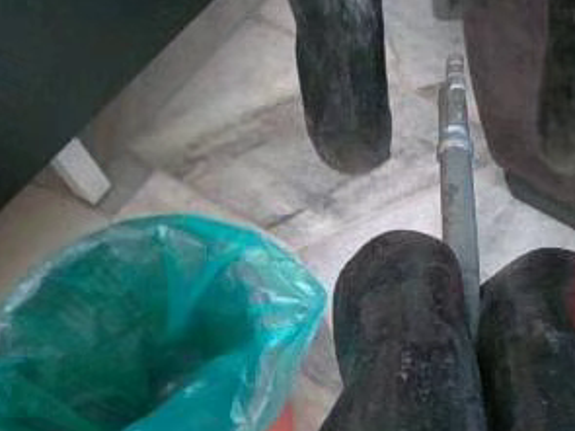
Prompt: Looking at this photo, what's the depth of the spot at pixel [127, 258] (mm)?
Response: 747 millimeters

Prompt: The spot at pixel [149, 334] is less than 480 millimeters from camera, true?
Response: No

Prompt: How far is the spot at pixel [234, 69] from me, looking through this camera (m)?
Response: 1.125 meters

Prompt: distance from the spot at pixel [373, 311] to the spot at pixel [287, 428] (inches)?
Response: 30.5 inches

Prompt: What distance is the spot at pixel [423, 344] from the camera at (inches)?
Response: 2.9 inches

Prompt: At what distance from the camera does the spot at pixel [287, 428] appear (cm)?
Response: 82.7 centimeters

